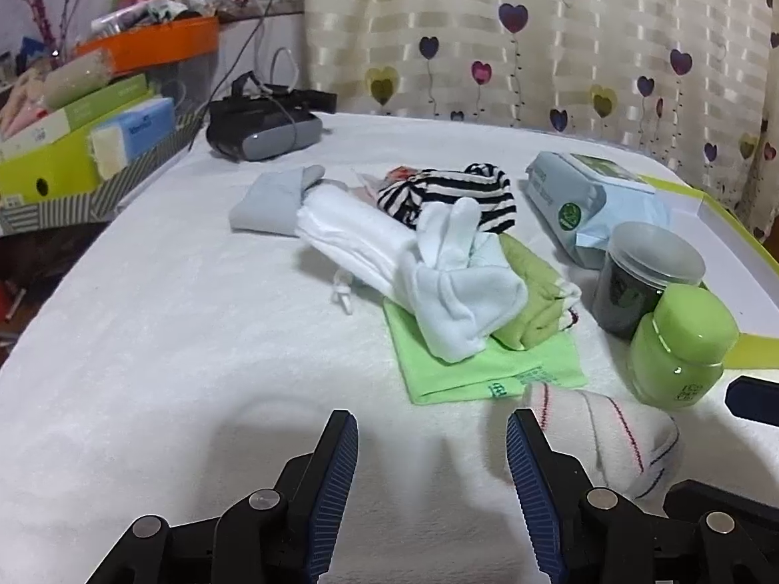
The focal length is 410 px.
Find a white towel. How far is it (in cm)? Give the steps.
Position in the image: (462, 286)
Edges: (419, 215), (487, 336)
Apparent size = sqrt((487 - 419)**2 + (336 - 215)**2) = 139 px
True size ~ 6.9 cm
Distance from the camera = focal length * true size / apparent size = 410 * 6.9 / 139 = 20.4 cm
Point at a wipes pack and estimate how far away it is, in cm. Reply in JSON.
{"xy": [584, 196], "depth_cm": 30.2}
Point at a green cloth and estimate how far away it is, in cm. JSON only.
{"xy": [539, 319], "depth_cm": 22.6}
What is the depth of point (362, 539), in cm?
14.9
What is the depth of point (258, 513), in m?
0.072
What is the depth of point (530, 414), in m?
0.114
